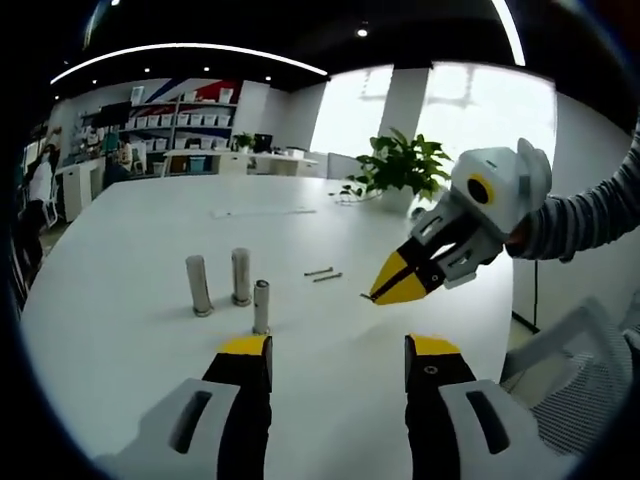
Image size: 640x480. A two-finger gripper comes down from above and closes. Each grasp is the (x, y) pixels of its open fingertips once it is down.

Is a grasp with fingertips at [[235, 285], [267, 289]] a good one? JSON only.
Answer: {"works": false, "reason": "slips"}

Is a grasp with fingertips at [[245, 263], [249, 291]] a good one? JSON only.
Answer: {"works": true}

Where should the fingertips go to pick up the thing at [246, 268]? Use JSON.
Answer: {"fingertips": [[226, 274], [256, 278]]}

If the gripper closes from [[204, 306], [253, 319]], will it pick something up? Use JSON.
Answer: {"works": false, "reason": "misses"}

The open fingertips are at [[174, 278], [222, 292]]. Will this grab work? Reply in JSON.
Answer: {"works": true}

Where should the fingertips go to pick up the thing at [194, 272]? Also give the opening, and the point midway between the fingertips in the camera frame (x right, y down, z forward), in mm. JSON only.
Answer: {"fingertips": [[180, 287], [216, 282]], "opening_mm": 41, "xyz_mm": [-138, 41, 182]}

